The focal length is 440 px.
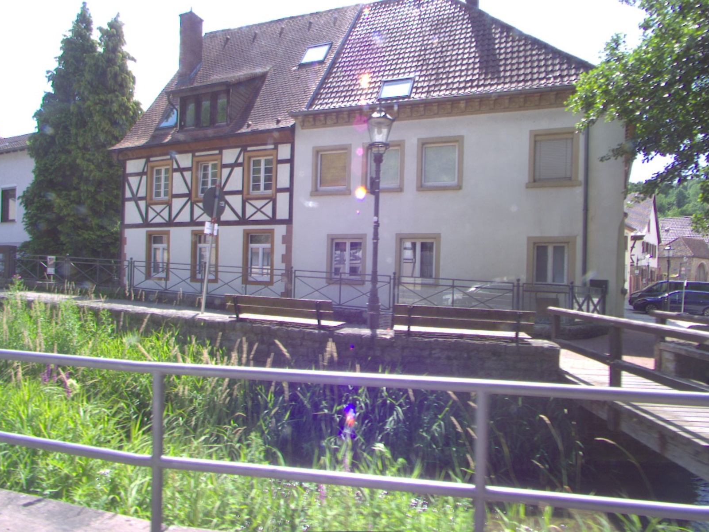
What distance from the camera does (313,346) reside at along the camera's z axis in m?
6.76

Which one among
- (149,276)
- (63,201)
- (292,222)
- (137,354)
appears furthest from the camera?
(63,201)

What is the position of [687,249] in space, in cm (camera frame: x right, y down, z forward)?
(4745, -221, 6257)

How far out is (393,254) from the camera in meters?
13.8

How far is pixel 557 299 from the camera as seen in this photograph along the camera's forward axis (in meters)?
12.3

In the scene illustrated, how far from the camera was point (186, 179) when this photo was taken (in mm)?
16717

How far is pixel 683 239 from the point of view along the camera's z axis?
6433 centimetres

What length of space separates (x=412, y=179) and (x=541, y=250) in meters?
4.32

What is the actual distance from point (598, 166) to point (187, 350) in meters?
11.4

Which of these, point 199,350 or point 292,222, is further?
point 292,222

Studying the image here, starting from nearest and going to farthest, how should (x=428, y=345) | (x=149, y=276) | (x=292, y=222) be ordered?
1. (x=428, y=345)
2. (x=292, y=222)
3. (x=149, y=276)

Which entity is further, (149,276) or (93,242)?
(93,242)

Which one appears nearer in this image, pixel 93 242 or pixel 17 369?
pixel 17 369

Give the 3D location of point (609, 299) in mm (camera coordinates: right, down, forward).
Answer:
(6933, 862, 11858)

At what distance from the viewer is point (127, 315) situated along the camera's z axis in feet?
27.4

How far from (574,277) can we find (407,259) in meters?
4.81

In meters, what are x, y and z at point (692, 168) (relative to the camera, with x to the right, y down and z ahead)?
(5.97, -1.65, 7.75)

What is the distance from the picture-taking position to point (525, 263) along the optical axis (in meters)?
12.5

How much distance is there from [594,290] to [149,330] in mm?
10771

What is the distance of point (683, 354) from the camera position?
6084 millimetres

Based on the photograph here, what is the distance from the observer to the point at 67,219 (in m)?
20.0

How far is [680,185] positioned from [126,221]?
60.2 feet

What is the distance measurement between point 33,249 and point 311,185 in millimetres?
13834
